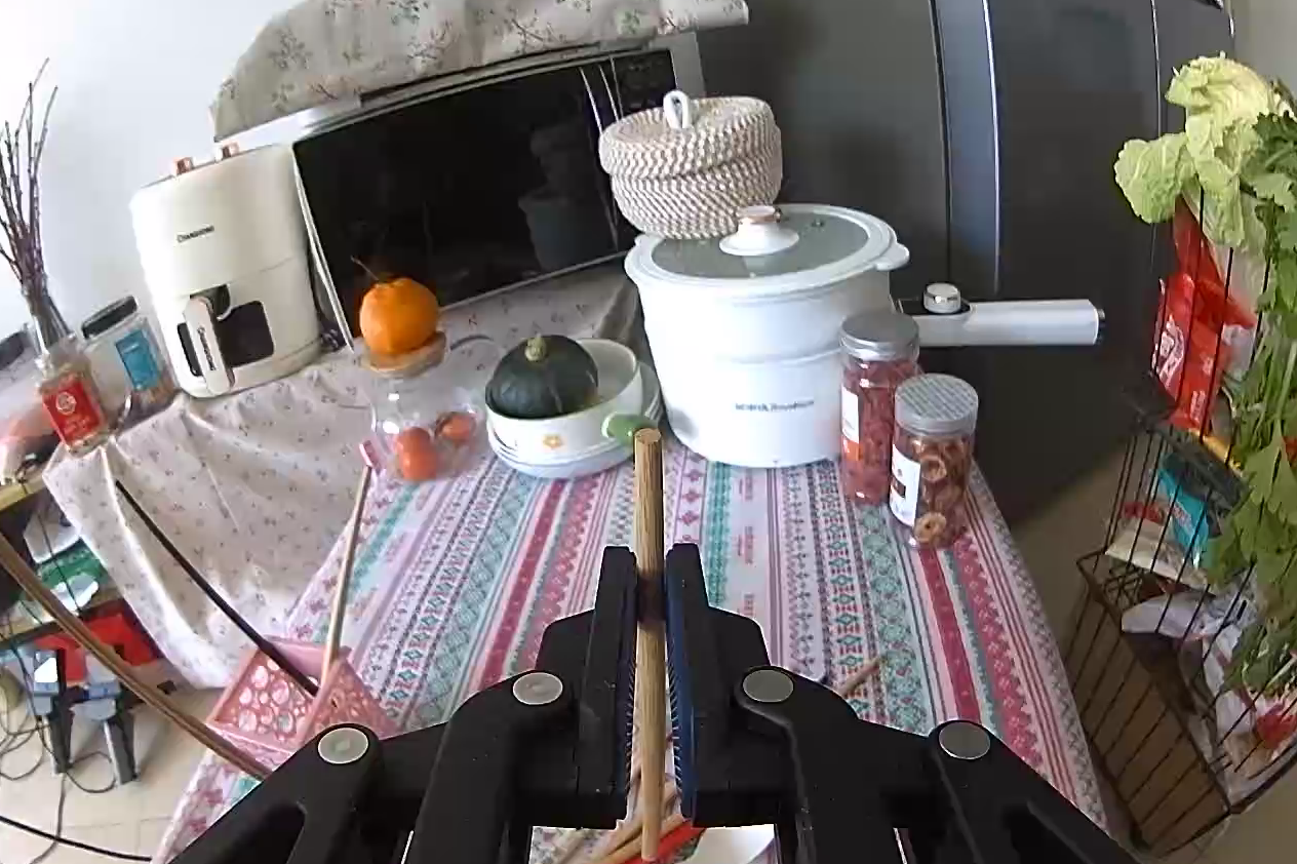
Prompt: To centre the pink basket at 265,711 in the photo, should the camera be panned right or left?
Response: Left

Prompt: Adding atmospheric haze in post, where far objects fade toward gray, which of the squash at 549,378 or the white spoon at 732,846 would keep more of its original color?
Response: The white spoon

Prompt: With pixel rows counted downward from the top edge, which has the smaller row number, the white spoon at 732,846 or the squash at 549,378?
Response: The squash

